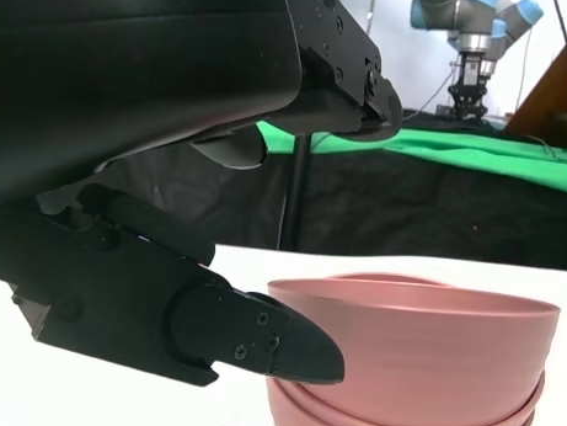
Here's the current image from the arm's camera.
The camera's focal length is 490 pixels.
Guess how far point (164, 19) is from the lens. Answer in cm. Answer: about 6.9 cm
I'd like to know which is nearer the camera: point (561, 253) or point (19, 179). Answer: point (19, 179)
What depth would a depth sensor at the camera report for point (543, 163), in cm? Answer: about 74.6 cm
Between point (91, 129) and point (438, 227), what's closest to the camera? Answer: point (91, 129)
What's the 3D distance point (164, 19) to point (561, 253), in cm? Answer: about 82.6 cm
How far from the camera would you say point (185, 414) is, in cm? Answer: about 25.2 cm
